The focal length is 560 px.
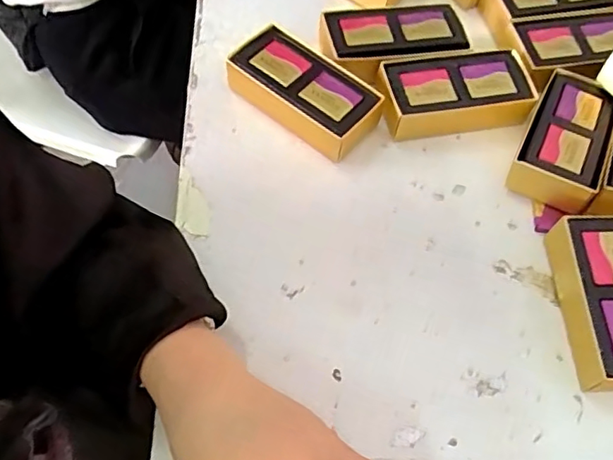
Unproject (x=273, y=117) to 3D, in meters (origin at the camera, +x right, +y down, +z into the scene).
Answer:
(-0.026, -0.088, 0.449)

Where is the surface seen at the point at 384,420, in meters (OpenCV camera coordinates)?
(0.048, 0.118, 0.337)

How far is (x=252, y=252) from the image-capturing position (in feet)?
1.273

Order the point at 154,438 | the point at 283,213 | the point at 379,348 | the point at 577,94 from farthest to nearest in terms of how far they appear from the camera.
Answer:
the point at 577,94
the point at 283,213
the point at 379,348
the point at 154,438

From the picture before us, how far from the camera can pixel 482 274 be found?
1.283ft

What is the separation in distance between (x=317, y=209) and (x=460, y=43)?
18.6cm

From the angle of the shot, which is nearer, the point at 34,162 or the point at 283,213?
the point at 34,162

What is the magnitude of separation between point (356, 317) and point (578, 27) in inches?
12.94

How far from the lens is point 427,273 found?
1.278ft

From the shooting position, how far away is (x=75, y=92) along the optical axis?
81.0 centimetres

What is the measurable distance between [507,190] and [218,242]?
0.727 ft

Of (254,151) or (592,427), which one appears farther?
(254,151)

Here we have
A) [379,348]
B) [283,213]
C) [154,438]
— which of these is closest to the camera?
[154,438]

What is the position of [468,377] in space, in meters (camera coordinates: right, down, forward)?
(0.104, 0.095, 0.352)

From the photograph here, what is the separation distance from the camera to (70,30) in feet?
2.457

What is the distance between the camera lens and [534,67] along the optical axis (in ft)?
1.517

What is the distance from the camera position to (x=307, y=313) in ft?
1.212

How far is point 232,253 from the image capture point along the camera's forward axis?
15.25 inches

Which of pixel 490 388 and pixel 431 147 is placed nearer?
pixel 490 388

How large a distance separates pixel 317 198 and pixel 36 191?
18.7 cm

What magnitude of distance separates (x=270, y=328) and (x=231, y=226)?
0.271 ft

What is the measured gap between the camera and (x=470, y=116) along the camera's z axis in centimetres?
43.7

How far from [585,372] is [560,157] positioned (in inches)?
6.01
